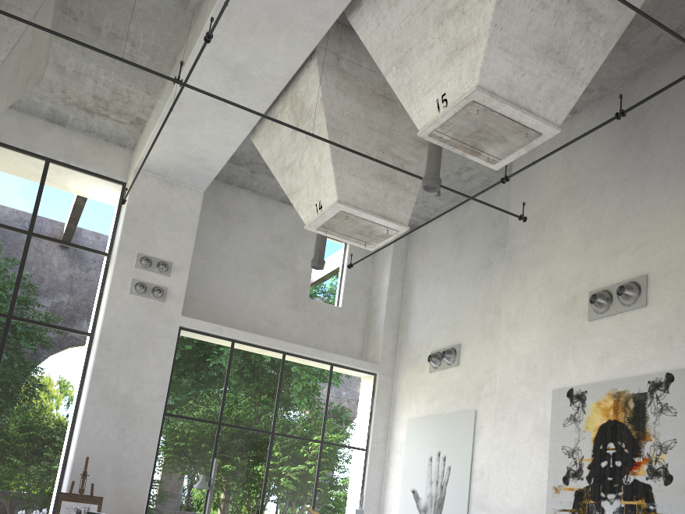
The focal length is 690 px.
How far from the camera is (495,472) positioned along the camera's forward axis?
35.4 feet

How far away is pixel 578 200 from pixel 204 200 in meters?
8.07

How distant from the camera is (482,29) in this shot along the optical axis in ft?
23.9

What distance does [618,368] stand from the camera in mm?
9238

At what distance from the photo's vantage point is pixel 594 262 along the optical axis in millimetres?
10334

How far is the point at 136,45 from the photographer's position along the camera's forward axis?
11838 mm

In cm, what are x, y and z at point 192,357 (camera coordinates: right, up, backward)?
(-703, -470, -3199)

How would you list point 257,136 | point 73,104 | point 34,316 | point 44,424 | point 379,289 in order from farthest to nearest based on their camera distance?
point 34,316 > point 44,424 > point 379,289 > point 73,104 > point 257,136

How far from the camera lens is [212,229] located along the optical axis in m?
15.3

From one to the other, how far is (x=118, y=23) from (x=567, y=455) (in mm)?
9436

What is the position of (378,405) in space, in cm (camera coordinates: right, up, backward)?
(81, -331, -1507)

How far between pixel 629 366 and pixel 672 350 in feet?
2.22

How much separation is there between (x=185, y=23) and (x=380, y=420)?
8.69 m

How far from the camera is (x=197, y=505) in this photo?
56.3 meters

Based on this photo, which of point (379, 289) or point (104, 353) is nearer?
point (104, 353)

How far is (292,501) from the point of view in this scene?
31080 millimetres

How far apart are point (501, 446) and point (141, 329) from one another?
7067 mm

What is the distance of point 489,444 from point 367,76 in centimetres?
647

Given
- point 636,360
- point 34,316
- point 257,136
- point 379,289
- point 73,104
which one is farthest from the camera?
point 34,316

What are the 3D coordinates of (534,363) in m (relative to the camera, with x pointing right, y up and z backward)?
(3.09, -1.70, -10.78)

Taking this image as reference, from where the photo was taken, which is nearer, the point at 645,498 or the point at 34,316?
the point at 645,498

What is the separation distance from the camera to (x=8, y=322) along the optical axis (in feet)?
42.3

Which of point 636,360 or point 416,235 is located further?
point 416,235
